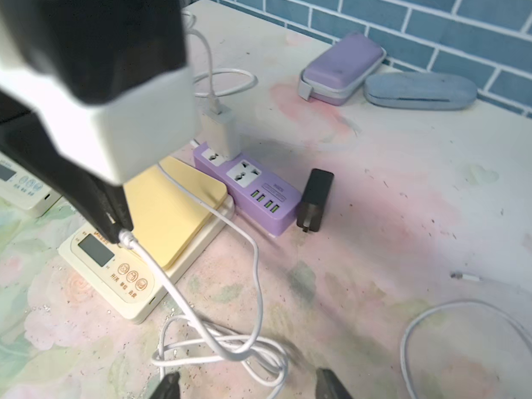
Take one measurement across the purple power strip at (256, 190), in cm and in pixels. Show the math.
Actual span ≈ 16.2 cm
Opposite edges: (199, 145), (294, 220)
Apparent span = √((294 − 199)² + (220 − 145)²) = 121 px
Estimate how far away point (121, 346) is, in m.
0.290
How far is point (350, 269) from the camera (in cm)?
31.8
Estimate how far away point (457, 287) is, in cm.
30.1
